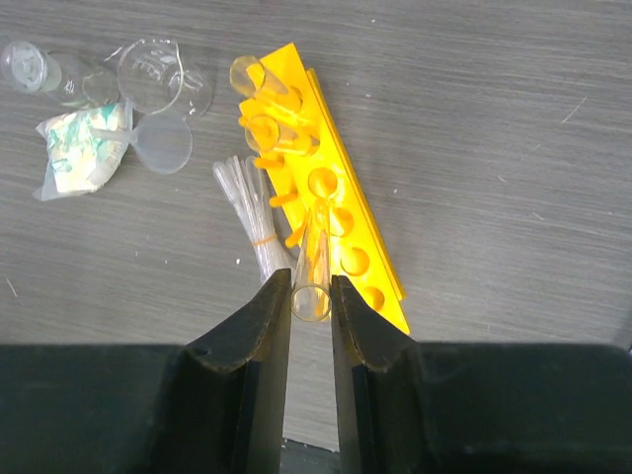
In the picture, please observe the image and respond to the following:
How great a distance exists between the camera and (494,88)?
13.27 inches

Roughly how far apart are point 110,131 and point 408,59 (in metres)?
0.286

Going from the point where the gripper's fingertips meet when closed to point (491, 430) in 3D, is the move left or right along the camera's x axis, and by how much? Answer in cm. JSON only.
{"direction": "right", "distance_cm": 1.6}

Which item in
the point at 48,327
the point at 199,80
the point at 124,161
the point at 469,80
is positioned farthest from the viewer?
the point at 48,327

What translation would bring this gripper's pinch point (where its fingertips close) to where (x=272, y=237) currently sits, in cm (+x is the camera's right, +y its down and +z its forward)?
(-4.0, -1.7, 21.7)

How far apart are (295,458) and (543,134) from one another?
416 millimetres

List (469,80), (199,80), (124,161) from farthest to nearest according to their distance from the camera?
1. (124,161)
2. (199,80)
3. (469,80)

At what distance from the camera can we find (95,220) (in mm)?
414

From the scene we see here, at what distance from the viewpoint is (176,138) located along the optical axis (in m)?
0.385

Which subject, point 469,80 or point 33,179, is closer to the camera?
point 469,80

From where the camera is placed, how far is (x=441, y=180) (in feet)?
1.170

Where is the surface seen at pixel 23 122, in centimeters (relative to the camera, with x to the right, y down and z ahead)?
(-31.2, -12.1, 40.6)

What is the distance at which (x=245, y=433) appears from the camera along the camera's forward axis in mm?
60

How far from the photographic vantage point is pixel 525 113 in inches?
13.26

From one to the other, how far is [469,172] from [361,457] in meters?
0.333

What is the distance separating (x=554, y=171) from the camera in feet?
1.120

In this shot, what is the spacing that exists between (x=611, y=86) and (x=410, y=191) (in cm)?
18.7

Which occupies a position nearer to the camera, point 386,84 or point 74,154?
point 386,84

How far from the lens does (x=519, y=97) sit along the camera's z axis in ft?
1.100

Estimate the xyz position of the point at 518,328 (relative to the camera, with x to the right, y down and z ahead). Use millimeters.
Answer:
(194, 88, 370)

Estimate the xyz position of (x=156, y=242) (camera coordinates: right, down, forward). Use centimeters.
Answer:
(-17.0, 0.6, 40.8)

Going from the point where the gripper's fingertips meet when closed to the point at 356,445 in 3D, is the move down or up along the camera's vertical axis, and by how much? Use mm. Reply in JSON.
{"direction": "down", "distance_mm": 17}

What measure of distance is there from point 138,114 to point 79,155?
69 mm

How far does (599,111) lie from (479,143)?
0.101 meters

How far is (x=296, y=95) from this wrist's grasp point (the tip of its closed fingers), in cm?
16.7

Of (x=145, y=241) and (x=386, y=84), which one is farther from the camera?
(x=145, y=241)

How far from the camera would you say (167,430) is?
0.033 m
